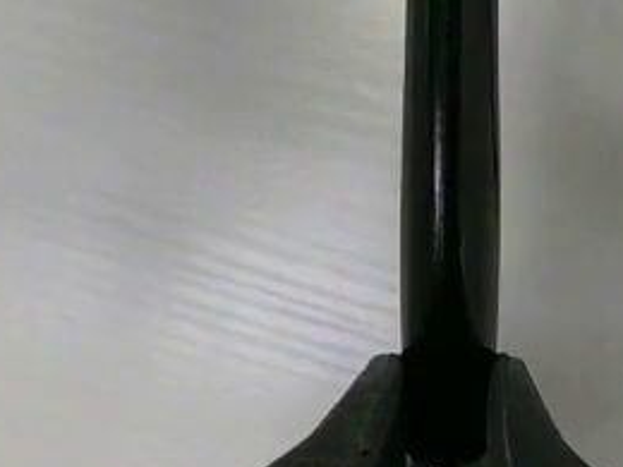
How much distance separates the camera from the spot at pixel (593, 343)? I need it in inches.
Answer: 7.9 inches
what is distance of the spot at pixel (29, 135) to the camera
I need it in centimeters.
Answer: 22.0 centimeters
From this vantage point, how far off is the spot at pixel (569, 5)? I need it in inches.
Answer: 7.1 inches
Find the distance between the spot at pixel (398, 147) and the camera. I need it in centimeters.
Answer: 19.8 centimeters
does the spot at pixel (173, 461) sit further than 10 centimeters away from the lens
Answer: yes
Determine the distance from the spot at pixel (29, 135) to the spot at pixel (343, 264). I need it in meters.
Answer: 0.074 meters
